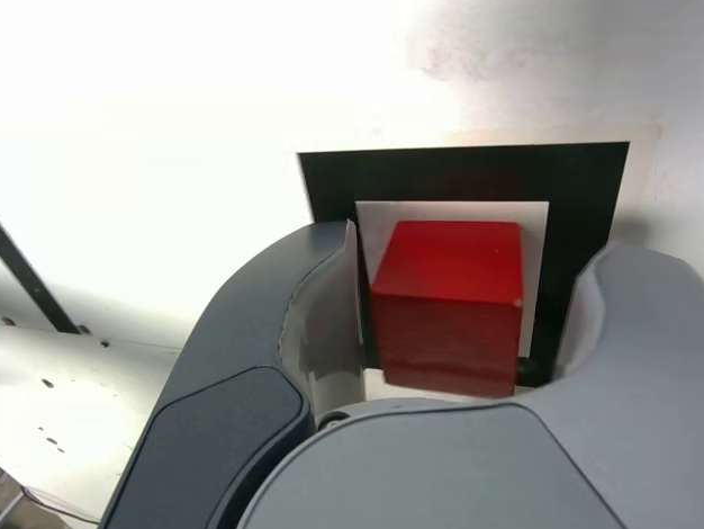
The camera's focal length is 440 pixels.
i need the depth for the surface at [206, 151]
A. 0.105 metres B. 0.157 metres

B.

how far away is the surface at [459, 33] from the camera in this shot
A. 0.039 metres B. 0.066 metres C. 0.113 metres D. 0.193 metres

C.

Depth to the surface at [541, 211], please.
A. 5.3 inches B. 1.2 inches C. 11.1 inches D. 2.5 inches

A.

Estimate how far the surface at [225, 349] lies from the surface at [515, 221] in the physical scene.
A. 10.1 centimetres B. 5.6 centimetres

A.

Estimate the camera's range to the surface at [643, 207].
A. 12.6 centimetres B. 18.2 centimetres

A.

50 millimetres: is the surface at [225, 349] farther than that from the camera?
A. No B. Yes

B.

